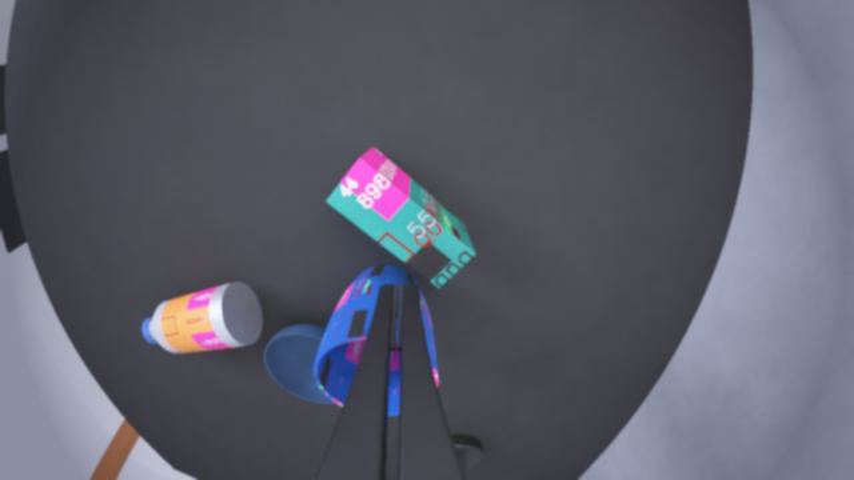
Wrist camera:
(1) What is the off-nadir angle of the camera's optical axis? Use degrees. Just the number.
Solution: 24
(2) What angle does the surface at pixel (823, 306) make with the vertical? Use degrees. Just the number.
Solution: 0
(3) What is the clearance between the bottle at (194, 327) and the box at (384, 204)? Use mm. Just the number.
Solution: 127
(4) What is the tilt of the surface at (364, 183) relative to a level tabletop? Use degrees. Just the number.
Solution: 0
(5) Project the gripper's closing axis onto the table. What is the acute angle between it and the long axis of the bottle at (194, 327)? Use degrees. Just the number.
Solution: 15
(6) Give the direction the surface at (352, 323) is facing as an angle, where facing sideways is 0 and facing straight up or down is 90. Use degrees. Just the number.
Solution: 1
